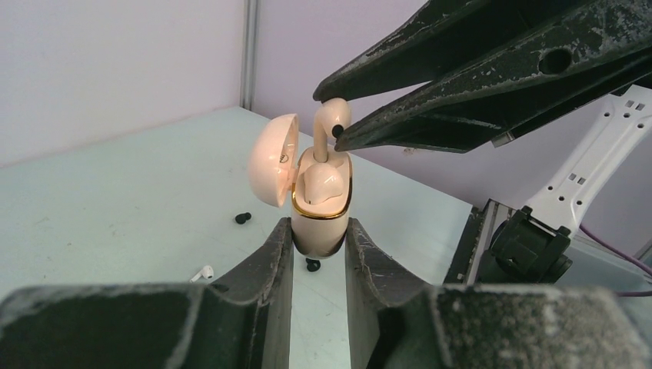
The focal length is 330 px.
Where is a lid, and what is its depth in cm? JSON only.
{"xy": [271, 159], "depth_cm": 11.4}
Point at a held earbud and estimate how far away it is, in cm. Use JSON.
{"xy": [333, 114], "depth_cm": 12.5}
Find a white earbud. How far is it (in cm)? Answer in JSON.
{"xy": [204, 272], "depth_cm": 43.8}
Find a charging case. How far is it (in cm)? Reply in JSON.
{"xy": [321, 220], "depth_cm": 11.5}
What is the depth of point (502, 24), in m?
0.13
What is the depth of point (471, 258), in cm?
58.0
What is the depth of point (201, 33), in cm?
78.6
